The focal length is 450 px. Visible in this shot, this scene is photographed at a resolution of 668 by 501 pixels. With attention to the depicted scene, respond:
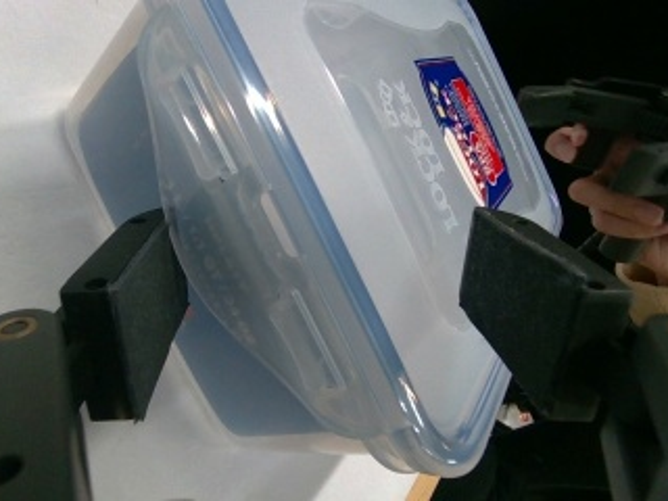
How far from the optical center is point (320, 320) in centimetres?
7.8

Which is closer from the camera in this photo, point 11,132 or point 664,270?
point 11,132

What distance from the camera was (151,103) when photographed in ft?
0.262

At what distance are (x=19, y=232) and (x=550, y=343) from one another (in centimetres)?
11.4

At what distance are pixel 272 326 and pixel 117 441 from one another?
57mm

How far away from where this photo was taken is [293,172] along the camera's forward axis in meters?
0.074

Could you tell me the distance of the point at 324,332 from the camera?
0.078 metres

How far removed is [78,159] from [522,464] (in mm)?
492

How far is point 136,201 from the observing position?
0.335 ft

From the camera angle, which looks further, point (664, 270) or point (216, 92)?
point (664, 270)

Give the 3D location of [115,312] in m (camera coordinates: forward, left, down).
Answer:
(0.063, 0.032, 0.009)

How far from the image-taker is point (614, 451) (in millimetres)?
68

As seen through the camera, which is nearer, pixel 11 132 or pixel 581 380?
pixel 581 380

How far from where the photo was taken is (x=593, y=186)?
31.7 centimetres

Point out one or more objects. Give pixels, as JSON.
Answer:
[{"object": "clear lidded container", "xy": [322, 209]}]

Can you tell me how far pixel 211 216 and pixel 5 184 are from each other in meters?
0.061

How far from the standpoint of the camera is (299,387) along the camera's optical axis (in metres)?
0.084

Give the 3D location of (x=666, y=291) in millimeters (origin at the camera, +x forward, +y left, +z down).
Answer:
(355, -245, 30)
